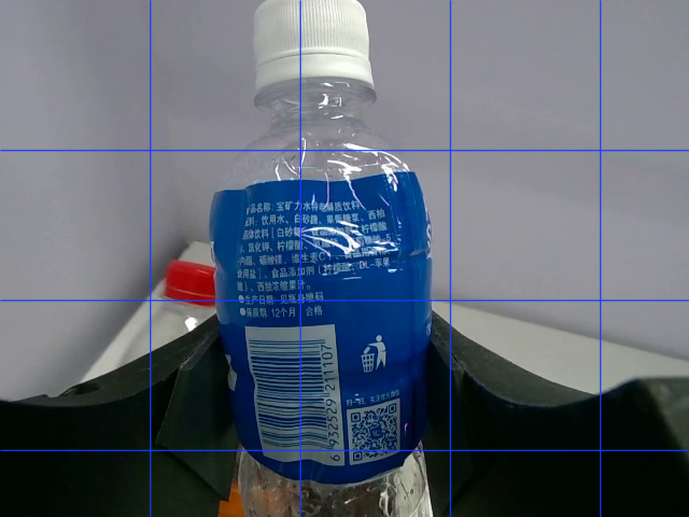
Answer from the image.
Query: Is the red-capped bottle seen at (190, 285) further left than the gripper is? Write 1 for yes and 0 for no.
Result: 1
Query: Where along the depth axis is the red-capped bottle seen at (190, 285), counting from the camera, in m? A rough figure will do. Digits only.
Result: 0.22
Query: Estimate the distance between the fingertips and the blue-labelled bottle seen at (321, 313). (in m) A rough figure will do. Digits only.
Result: 0.06
